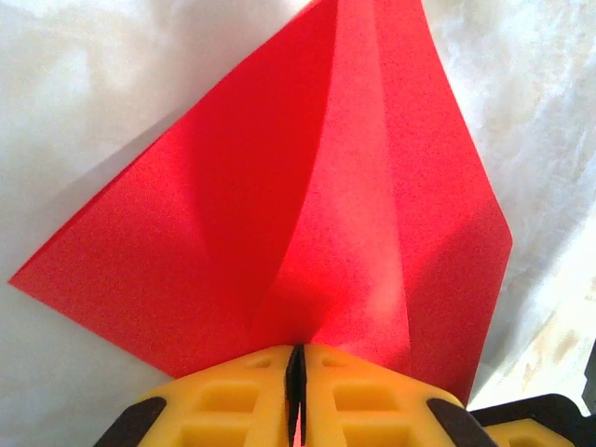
1. Judging from the image, how far is the paper @ (279, 233) from point (232, 344)? Roughly is fine.
26 mm
2. What's the 3D distance point (315, 355) to point (343, 275)? Roughly is fine.
21 mm
3. Of point (462, 341) and the paper @ (279, 233), which one is farther from the camera?
point (462, 341)
4. camera distance: point (41, 400) less than point (343, 275)?
yep
5. Depth estimate for point (264, 187), please. Roughly is fine.
73 mm
6. Tell me how far it is between point (462, 341) and point (264, 187). Roughly is fine.
107 mm
7. Tell me how far into the scene point (315, 355) sits, measured from the camera. Roughly is fine.
81 mm
